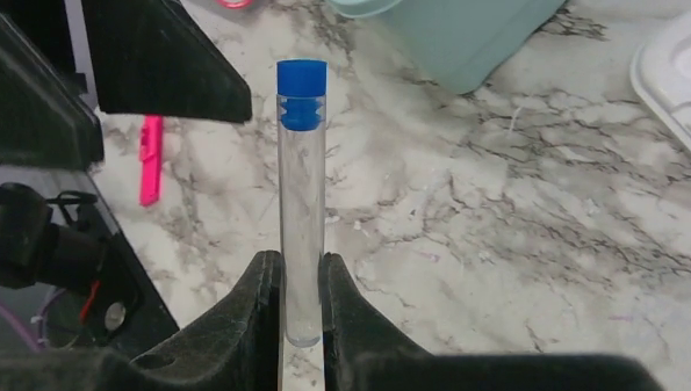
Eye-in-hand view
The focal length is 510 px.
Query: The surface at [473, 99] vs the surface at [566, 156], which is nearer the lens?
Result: The surface at [566, 156] is in front.
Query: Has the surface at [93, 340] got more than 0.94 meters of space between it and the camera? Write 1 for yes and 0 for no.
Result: 0
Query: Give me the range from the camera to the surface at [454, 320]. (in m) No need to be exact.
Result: It's about 0.32 meters away.
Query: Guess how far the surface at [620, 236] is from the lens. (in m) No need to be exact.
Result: 0.29 meters from the camera.
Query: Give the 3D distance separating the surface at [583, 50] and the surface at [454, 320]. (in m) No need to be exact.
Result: It's about 0.20 meters.
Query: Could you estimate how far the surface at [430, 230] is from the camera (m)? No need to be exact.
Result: About 0.35 meters from the camera.
